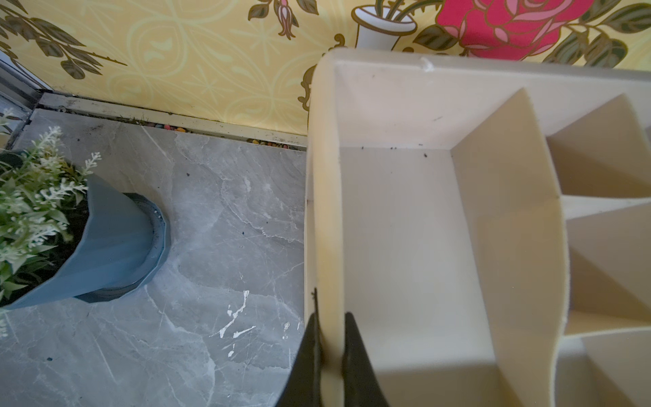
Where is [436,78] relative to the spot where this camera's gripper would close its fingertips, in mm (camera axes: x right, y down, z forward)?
(56, -107, 22)

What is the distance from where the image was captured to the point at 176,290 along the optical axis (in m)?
0.306

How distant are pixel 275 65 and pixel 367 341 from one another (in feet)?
0.955

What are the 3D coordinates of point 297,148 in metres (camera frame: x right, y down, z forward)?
(-0.052, -0.079, 0.394)

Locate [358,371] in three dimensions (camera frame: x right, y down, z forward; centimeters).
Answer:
(0.9, 4.6, 6.5)

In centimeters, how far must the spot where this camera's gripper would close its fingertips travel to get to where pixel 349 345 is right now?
2.3

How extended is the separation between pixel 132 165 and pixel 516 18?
504 millimetres

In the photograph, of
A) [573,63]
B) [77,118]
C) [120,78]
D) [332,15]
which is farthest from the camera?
[77,118]

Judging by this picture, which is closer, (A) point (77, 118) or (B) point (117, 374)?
(B) point (117, 374)

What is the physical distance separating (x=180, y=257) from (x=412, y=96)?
1.125 ft

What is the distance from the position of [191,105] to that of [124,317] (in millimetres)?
297

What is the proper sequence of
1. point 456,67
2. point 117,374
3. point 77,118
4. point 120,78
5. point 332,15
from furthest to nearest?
1. point 77,118
2. point 120,78
3. point 117,374
4. point 332,15
5. point 456,67

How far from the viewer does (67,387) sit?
0.266 metres

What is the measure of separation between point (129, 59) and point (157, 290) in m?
0.287

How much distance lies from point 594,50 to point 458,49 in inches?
5.21

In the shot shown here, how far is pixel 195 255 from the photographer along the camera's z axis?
321mm

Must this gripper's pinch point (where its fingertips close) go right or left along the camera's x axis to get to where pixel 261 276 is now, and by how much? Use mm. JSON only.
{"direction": "left", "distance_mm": 94}

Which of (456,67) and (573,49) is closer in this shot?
(456,67)

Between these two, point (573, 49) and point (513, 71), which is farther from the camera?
point (573, 49)

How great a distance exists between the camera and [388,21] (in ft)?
0.729

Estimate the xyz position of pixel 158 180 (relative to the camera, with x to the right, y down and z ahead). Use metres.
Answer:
(-0.257, -0.024, 0.344)

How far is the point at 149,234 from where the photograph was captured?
11.85 inches

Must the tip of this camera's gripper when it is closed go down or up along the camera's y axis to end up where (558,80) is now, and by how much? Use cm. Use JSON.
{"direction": "up", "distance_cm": 11.0}

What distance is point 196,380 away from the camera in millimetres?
282

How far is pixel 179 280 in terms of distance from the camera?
31.0cm

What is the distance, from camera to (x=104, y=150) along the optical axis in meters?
0.347

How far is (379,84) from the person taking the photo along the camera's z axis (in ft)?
0.390
